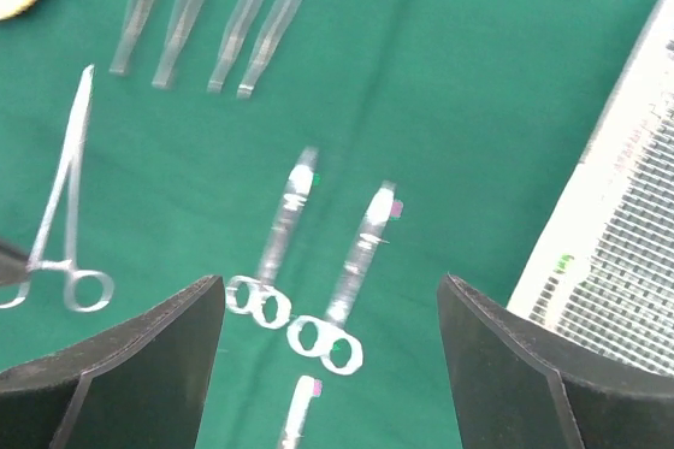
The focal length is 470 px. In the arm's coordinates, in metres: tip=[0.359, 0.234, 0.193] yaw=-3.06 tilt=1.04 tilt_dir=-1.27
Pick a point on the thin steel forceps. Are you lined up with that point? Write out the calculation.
Thin steel forceps: at (63, 204)
Spot straight below the gripper: (427, 288)
Gap right in the picture ≈ -0.334 m
Gap up in the picture ≈ 0.078 m
Picture right, in the arm's axes = (cos(yaw), sin(yaw)) = (cos(-3.06), sin(-3.06)) = (-0.997, -0.082)
Picture up, in the arm's axes = (-sin(yaw), cos(yaw)) = (0.082, -0.997)
Move = gap right × picture right + gap up × picture up = -0.334 × (-0.997, -0.082) + 0.078 × (0.082, -0.997) = (0.339, -0.050) m
New position = tip + move = (0.359, 0.234) + (0.339, -0.050) = (0.698, 0.184) m
Length of the move = √(0.339² + (-0.050)²) = 0.343 m
Lined up (within 0.02 m)? 0.343 ≥ 0.02, so no
